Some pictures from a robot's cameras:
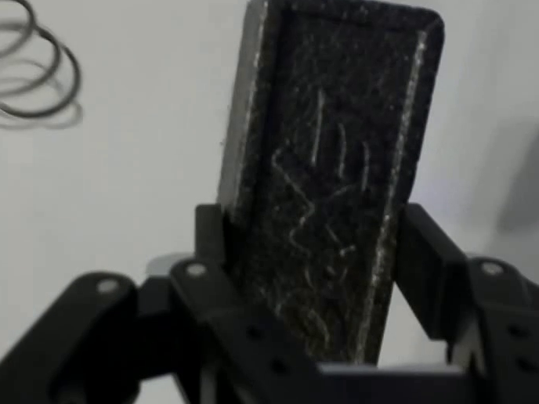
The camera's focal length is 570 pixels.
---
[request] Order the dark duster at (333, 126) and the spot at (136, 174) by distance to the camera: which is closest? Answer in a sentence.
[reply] Out of the dark duster at (333, 126) and the spot at (136, 174), closest to the camera is the dark duster at (333, 126).
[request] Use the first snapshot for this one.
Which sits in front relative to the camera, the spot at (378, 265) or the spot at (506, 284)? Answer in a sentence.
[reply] The spot at (378, 265) and the spot at (506, 284) differ in depth, and the closer of them is the spot at (506, 284).
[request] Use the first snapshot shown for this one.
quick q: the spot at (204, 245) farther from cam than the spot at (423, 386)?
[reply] Yes
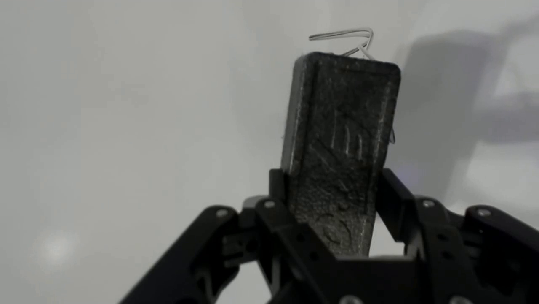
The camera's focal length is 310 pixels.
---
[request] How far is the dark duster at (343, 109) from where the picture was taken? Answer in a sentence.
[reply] The estimated depth of the dark duster at (343, 109) from the camera is 5.9 in.
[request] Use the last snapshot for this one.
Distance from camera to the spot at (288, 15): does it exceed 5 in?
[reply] Yes
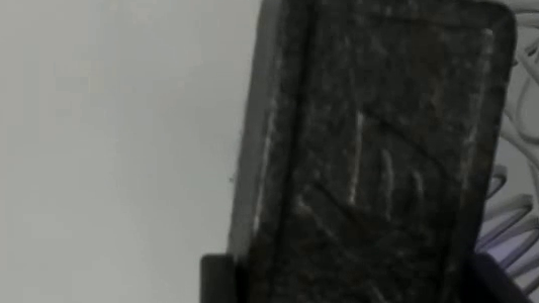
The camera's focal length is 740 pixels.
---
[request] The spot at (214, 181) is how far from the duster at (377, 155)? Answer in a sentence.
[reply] The segment joining the duster at (377, 155) and the spot at (214, 181) has a length of 4.8 in.
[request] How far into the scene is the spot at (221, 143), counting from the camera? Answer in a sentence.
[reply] The camera is separated from the spot at (221, 143) by 10.3 in.
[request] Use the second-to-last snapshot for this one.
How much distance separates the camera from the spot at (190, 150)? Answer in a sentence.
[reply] Looking through the camera, the spot at (190, 150) is about 12.2 in away.
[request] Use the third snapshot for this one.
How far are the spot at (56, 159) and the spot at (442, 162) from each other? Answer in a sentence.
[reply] The real-world distance between the spot at (56, 159) and the spot at (442, 162) is approximately 6.2 in.
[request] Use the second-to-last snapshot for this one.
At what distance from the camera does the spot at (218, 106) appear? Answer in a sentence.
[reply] Along the camera's viewing axis, the spot at (218, 106) is 11.7 in out.
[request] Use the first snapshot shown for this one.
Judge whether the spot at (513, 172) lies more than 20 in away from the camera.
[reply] No
